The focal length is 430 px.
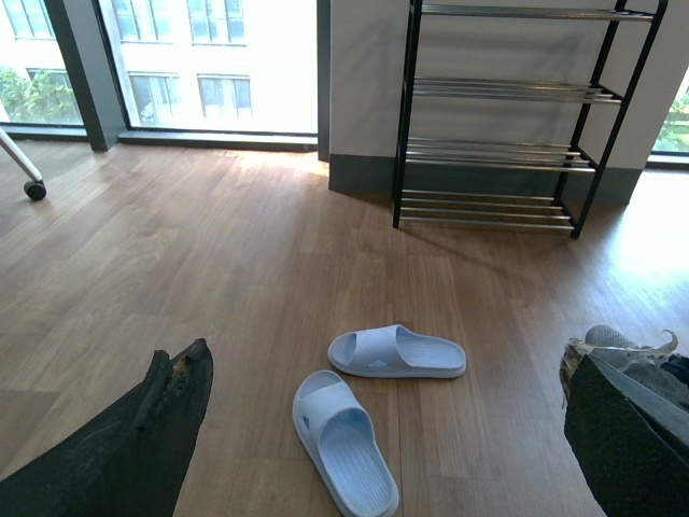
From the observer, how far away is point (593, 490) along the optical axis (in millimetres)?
88

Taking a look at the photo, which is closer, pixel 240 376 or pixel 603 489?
pixel 603 489

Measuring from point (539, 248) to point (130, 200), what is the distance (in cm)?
120.3

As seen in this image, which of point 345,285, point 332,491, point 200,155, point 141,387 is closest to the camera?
point 141,387

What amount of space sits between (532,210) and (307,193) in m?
0.711

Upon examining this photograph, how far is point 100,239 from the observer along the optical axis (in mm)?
1111

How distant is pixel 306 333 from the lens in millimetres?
831

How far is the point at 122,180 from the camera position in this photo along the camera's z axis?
1459 millimetres

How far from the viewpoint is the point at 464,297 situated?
3.086 ft

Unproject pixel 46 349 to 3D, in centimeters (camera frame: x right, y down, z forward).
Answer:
(-54.5, 15.5, 78.0)

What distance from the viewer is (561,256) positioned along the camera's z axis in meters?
1.110

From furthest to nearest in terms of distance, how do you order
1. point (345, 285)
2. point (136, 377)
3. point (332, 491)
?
point (345, 285) → point (136, 377) → point (332, 491)

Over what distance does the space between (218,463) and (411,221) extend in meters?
0.855

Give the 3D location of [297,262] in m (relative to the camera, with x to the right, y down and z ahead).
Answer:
(-0.114, -0.006, 1.047)

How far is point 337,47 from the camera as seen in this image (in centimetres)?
114.6

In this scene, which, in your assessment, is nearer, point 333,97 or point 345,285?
point 345,285

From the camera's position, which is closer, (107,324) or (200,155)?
(107,324)

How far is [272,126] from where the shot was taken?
178.9cm

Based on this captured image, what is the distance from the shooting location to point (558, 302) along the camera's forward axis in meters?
0.935

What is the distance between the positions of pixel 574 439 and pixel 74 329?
0.931 m

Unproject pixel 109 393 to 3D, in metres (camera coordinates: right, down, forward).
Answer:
(-0.387, 0.212, 0.703)

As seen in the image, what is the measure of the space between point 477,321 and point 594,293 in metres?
0.315

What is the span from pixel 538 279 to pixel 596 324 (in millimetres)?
176
